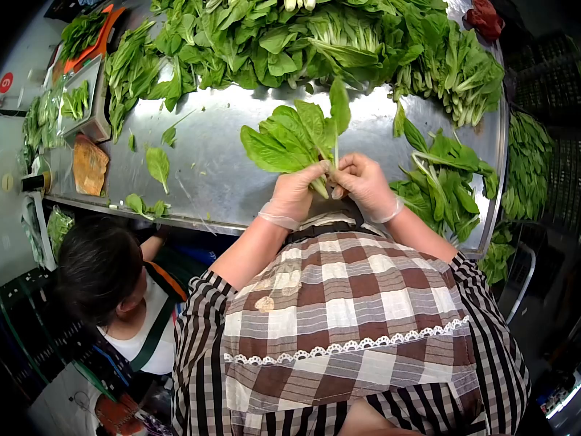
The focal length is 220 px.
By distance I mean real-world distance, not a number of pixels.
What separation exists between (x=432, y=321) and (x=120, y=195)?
84.6 cm

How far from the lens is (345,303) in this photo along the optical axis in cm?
20.6

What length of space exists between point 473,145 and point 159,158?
856 mm

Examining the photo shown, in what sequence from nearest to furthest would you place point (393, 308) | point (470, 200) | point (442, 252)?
point (393, 308)
point (442, 252)
point (470, 200)

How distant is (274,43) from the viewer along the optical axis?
31.6cm

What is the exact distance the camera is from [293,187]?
0.357 metres

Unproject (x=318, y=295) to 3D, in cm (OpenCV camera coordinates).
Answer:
(2.8, 8.0, 21.9)

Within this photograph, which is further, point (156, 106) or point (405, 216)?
point (156, 106)

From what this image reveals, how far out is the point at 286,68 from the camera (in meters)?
0.355

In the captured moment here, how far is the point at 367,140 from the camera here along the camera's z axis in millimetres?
470

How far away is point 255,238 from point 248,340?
18.3 cm

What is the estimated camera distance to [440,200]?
0.416 meters

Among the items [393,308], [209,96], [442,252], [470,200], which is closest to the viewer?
[393,308]

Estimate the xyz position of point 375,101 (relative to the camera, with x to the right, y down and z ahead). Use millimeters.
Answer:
(197, -279, 449)

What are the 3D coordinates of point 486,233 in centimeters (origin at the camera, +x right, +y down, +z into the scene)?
(56.0, 4.4, 45.4)

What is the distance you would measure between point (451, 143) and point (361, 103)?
246 millimetres

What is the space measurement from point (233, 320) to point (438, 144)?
0.546m

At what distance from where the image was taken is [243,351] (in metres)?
0.179

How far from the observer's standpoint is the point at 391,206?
0.338m

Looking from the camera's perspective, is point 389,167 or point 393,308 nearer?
point 393,308

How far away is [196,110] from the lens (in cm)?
49.5

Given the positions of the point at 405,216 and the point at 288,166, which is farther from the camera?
the point at 288,166

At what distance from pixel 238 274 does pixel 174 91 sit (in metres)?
0.491
